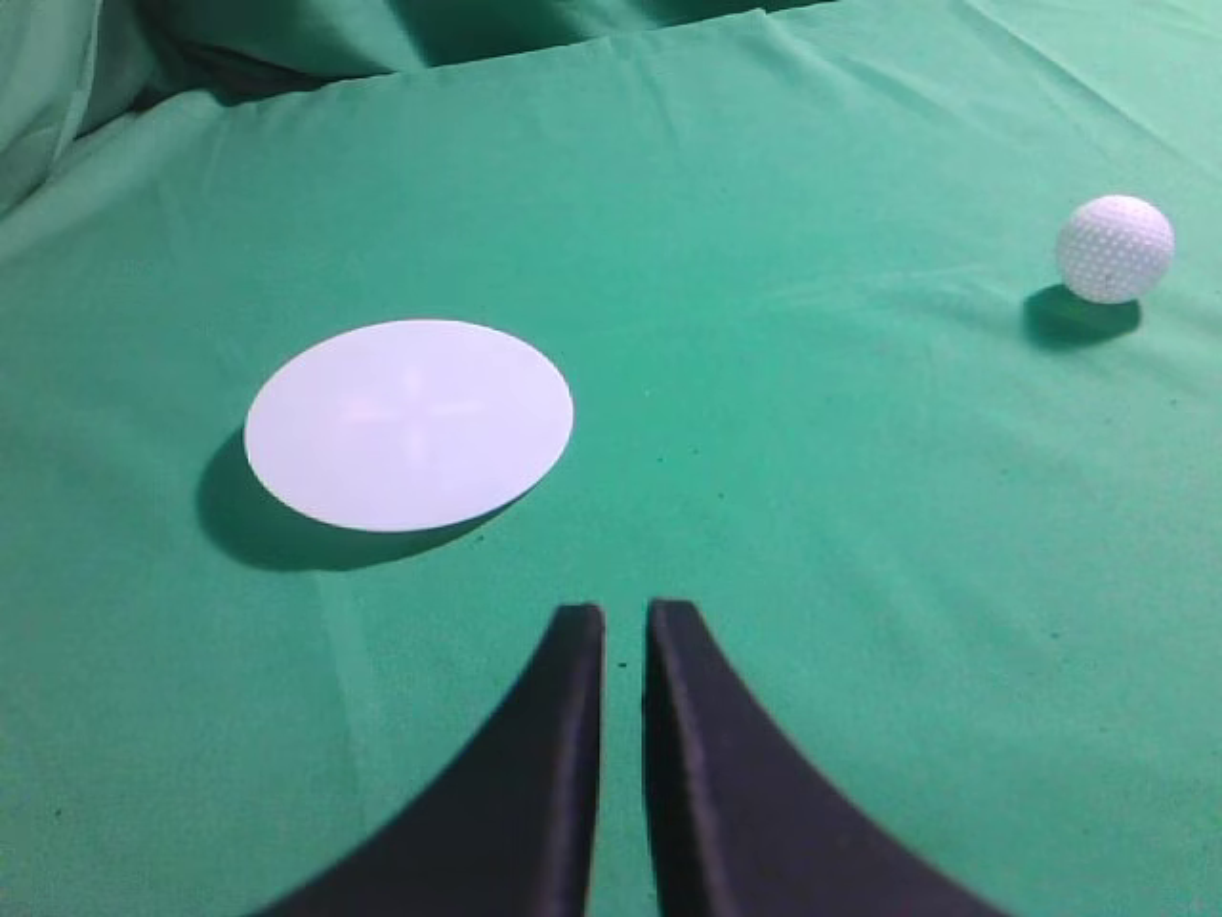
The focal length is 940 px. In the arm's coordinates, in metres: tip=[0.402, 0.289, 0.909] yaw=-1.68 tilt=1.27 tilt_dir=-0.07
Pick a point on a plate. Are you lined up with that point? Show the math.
Plate: at (411, 423)
Spot straight below the gripper: below the picture
Offset right in the picture ≈ -0.090 m
Offset up in the picture ≈ 0.196 m
Picture right, in the arm's axes = (cos(yaw), sin(yaw)) = (cos(-1.68), sin(-1.68)) = (-0.109, -0.994)
Picture up, in the arm's axes = (-sin(yaw), cos(yaw)) = (0.994, -0.109)
Move = offset right × picture right + offset up × picture up = -0.090 × (-0.109, -0.994) + 0.196 × (0.994, -0.109) = (0.205, 0.068) m
Goal = tip + move = (0.402, 0.289) + (0.205, 0.068) = (0.607, 0.357) m
Distance to move = √(0.205² + 0.068²) = 0.216 m
Lined up (within 0.02 m)? 0.216 ≥ 0.02, so no
